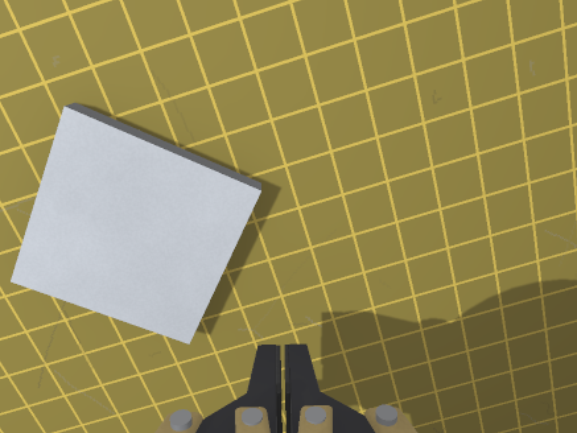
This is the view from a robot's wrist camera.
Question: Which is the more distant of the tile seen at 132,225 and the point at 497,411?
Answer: point at 497,411

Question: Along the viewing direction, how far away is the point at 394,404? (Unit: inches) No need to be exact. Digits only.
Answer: 7

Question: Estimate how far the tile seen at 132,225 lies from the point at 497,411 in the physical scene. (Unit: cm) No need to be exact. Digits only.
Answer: 15

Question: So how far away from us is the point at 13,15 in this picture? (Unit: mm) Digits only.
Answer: 118

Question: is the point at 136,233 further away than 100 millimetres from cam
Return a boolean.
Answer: True

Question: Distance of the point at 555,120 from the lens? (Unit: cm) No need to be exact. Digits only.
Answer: 14

